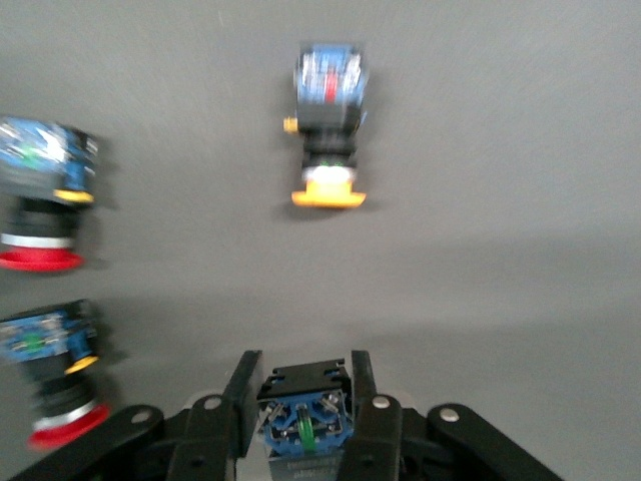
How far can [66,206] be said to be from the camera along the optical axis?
0.212m

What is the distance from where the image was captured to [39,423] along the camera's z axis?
0.218m

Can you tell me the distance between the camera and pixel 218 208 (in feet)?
0.748

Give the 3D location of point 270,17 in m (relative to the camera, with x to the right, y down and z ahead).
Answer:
(-0.029, -0.123, 0.211)

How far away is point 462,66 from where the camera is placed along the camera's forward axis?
8.48 inches

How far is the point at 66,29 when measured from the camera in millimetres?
211

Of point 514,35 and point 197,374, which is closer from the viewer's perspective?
point 514,35

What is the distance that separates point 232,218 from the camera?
0.229 metres

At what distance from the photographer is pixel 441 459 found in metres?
0.102

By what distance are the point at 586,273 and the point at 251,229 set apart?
20.5 centimetres

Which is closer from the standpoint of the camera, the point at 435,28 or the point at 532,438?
the point at 435,28

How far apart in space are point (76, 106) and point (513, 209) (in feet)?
0.851

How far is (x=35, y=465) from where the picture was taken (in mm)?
94

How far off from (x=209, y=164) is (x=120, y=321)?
4.42 inches

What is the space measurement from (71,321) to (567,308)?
0.977 feet

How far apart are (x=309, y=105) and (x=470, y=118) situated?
3.75 inches

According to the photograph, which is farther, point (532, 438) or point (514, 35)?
point (532, 438)

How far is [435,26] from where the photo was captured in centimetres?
21.2

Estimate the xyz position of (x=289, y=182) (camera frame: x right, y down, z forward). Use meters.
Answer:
(-0.019, -0.034, 0.226)

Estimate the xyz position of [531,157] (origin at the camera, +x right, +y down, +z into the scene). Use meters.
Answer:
(0.121, -0.049, 0.224)

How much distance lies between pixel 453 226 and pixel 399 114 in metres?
0.073
